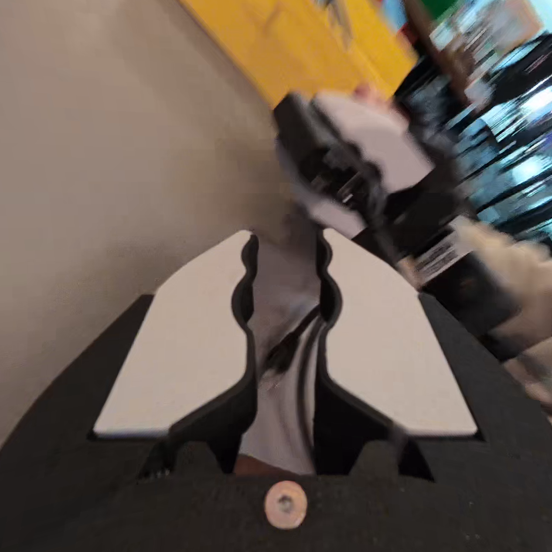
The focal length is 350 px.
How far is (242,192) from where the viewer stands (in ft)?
0.96

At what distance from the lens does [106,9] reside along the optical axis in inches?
10.82

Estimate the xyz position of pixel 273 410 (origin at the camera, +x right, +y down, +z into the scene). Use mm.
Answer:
(-1, 86, 231)

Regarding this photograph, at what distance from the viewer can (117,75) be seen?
255 millimetres

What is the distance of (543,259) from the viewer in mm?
430

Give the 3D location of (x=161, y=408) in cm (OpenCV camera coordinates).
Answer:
(-2.1, 2.5, 6.8)

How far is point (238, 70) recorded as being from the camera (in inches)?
14.36

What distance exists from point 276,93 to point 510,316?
304 mm

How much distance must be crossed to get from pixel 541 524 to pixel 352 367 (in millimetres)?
36

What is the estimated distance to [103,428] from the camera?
65mm

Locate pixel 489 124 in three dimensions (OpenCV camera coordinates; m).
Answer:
(2.308, -1.626, 3.605)

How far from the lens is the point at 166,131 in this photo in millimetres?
266

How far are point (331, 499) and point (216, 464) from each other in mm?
19

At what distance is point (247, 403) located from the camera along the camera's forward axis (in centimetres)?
7.3

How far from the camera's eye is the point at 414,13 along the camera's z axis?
4.399 ft

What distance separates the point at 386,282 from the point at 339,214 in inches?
5.34
